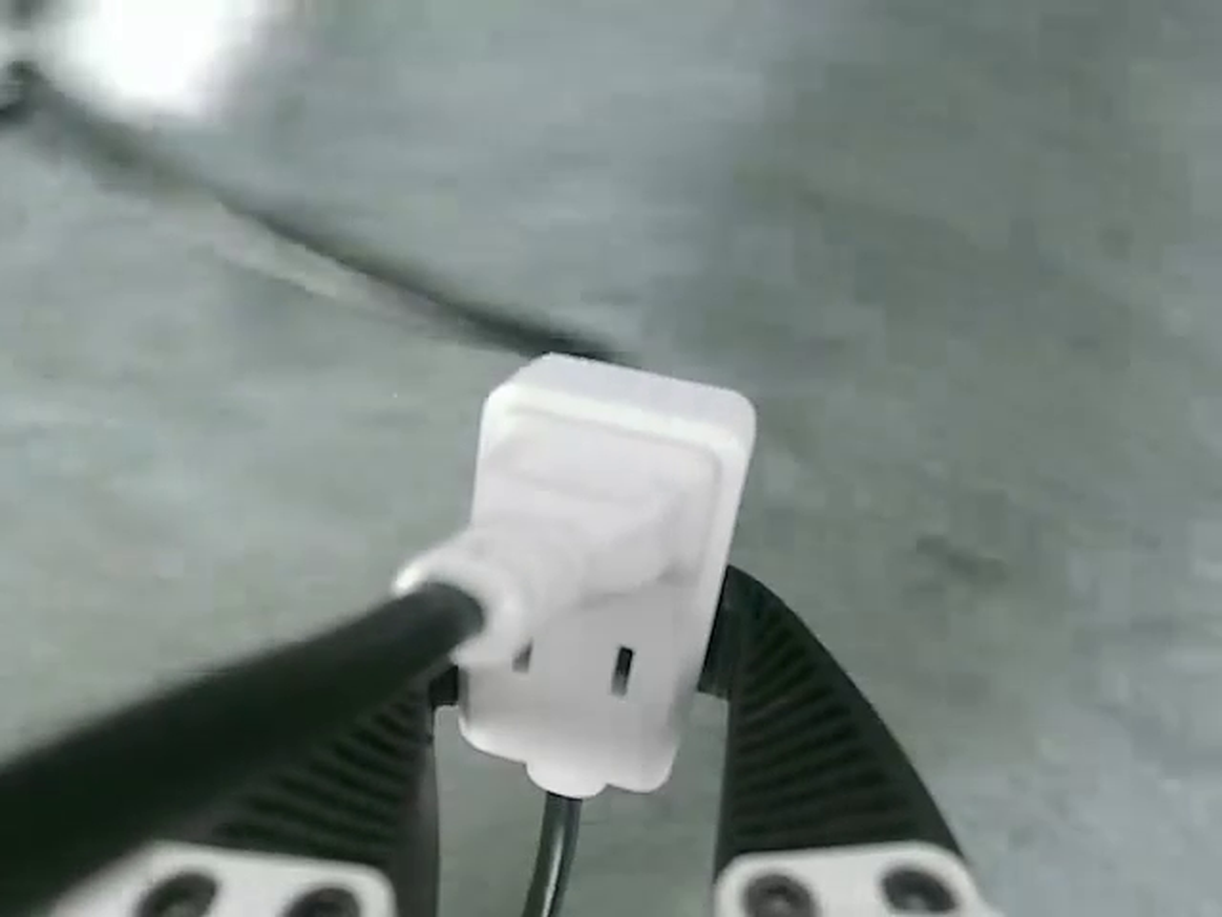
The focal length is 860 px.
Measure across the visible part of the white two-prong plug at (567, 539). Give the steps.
Real span ≈ 5.8 cm
Edge pixels: (516, 762), (608, 365)
Span in the image = √((608 − 516)² + (762 − 365)²) = 408 px
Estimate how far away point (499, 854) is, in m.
0.221
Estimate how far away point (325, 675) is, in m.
0.061
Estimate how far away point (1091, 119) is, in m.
0.168
